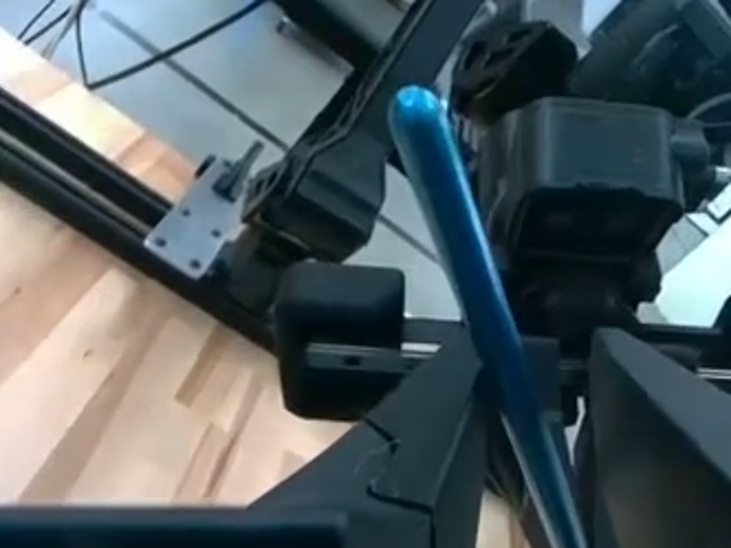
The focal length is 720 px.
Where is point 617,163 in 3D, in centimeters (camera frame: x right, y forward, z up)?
(7.2, 19.4, 3.1)

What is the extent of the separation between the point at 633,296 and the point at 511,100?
13.0cm

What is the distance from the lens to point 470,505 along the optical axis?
0.276 feet

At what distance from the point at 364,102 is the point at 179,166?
0.253m

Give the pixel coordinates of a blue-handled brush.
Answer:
[476, 300]

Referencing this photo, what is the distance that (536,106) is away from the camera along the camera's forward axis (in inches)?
7.99

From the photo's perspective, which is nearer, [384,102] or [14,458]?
[14,458]

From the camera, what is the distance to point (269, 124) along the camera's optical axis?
276.3cm

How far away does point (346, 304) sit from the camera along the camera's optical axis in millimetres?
220

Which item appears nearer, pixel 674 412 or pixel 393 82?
pixel 674 412

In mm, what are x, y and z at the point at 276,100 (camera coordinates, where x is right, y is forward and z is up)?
(-352, 2960, 711)

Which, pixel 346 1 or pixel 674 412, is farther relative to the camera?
pixel 346 1

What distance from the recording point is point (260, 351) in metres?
0.600

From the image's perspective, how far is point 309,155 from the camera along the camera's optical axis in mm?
508

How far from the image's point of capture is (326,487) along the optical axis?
6.3 centimetres

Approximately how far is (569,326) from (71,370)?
35.8 centimetres

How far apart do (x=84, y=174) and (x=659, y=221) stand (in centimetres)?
50.7

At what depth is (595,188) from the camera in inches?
7.57
